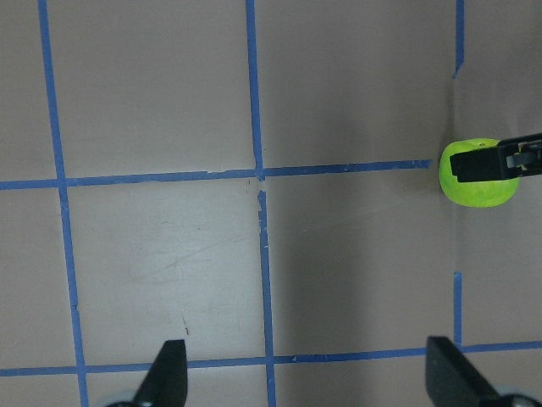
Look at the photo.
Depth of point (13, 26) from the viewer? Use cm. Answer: 45.2 cm
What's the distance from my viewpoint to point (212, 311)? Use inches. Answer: 19.4 in
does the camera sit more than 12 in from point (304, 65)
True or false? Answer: true
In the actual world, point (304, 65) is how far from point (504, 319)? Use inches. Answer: 15.9 in
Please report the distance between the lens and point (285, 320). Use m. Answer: 0.496 m
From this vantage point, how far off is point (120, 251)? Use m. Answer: 0.483 m
